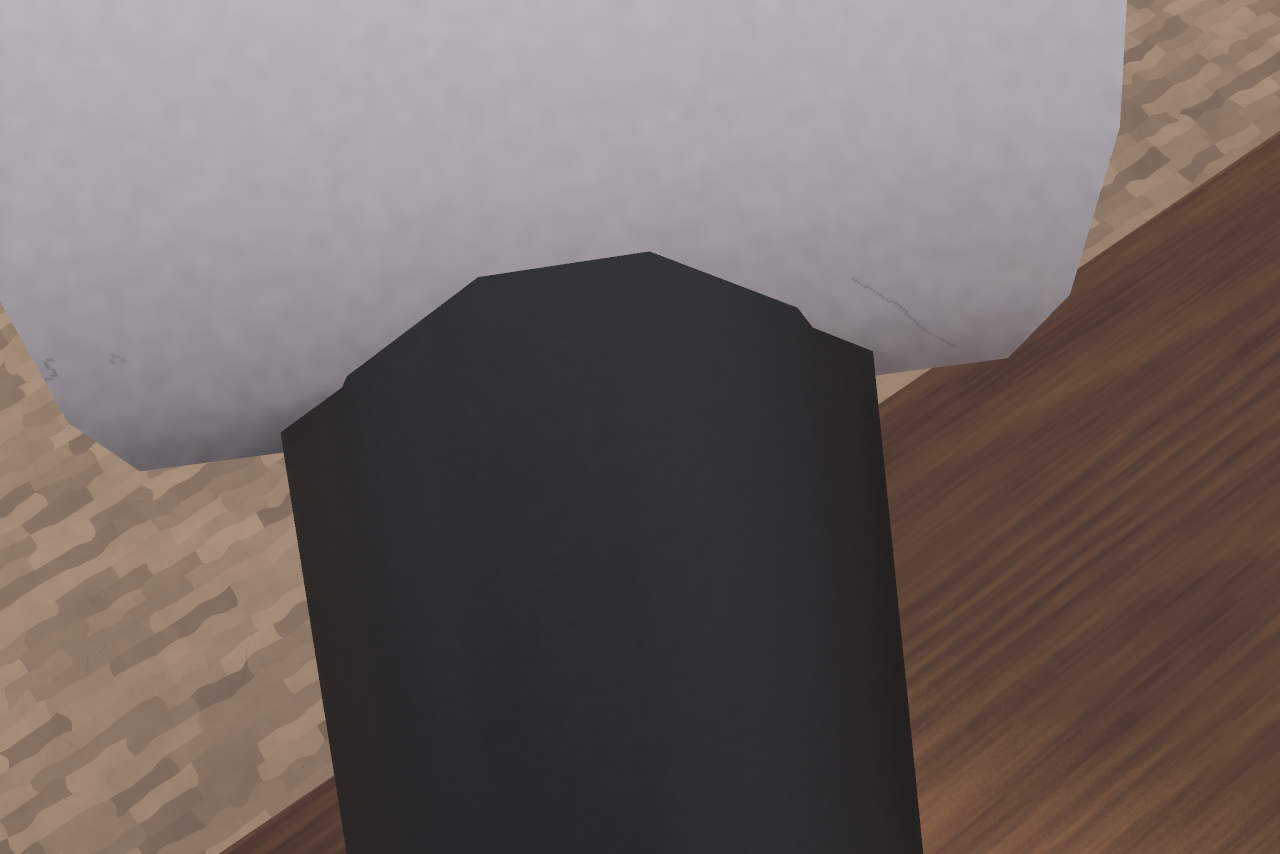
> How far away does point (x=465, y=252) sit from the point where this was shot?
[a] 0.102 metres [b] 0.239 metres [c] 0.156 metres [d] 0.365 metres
[a] 0.102 metres
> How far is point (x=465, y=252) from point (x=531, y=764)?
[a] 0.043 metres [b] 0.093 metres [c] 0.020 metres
[a] 0.043 metres
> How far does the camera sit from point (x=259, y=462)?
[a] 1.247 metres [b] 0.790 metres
[a] 1.247 metres
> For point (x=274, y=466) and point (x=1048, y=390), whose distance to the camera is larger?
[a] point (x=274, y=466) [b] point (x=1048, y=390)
[a] point (x=274, y=466)
